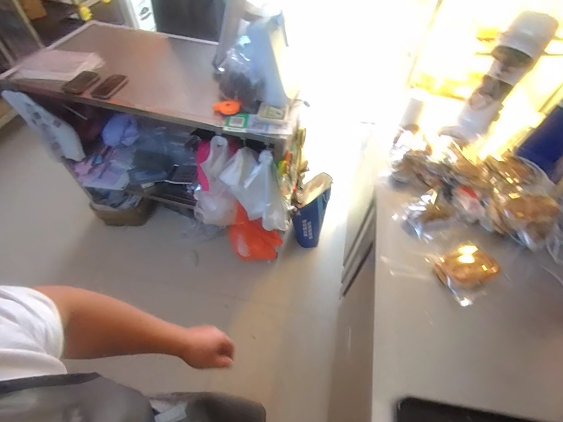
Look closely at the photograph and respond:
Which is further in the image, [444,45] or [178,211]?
[178,211]

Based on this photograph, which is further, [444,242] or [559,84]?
[559,84]

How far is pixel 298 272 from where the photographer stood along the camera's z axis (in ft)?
5.35

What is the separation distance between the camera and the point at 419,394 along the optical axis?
24.68 inches

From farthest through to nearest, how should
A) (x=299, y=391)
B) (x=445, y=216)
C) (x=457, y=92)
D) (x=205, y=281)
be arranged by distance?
1. (x=205, y=281)
2. (x=457, y=92)
3. (x=299, y=391)
4. (x=445, y=216)

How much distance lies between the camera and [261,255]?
1.48 metres

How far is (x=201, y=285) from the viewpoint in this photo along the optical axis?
1.64 meters

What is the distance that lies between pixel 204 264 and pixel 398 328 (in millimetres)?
1223

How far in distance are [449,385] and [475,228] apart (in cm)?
46.5

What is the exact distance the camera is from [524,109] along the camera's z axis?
1197mm

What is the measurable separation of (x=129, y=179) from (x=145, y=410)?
1.48 meters

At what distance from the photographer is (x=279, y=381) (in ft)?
4.33

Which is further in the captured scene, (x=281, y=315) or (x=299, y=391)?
(x=281, y=315)

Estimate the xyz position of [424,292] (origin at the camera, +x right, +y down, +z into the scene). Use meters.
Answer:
(0.372, 0.212, 0.757)

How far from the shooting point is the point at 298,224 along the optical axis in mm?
1590

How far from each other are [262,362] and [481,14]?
69.71 inches

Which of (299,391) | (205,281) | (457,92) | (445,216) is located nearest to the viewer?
(445,216)

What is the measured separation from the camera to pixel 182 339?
52.3 centimetres

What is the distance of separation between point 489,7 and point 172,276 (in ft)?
6.38

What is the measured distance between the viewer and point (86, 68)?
4.286 feet

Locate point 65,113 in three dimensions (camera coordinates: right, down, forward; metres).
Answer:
(-1.035, -0.468, 1.393)

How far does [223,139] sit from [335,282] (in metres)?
0.93

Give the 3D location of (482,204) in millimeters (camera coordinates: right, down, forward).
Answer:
(607, -20, 880)
